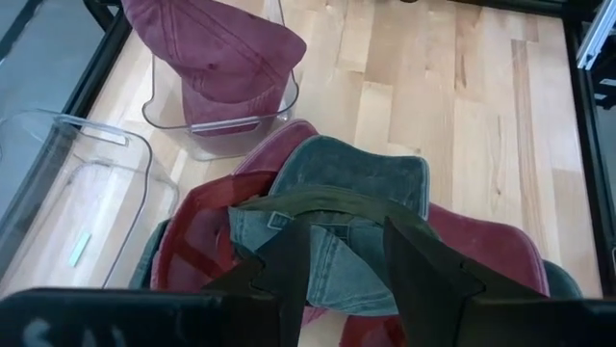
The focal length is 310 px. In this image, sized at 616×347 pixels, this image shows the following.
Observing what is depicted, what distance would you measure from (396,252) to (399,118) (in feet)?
1.334

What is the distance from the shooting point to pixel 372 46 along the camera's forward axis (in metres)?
0.515

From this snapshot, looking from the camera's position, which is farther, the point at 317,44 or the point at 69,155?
the point at 317,44

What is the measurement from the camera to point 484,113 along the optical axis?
47.4cm

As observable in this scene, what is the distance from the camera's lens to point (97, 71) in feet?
1.493

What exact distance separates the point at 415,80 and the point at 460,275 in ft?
1.576

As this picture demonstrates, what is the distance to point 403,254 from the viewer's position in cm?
8.3

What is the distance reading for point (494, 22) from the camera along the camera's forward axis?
0.547 meters

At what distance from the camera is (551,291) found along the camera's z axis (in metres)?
0.325

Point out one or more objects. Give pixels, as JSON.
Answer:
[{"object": "red hat", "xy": [197, 240]}, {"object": "green hat", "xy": [336, 208]}]

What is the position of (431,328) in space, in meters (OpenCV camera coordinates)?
(0.027, 0.034, 0.070)

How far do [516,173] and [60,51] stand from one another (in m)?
1.988

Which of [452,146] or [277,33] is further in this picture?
[452,146]

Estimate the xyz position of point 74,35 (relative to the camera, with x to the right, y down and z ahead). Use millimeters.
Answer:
(-1210, -723, 1578)

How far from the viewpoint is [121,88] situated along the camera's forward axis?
0.465m

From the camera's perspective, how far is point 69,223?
1.281 ft

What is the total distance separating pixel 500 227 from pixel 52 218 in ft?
1.842

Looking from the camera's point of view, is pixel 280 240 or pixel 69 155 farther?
pixel 69 155
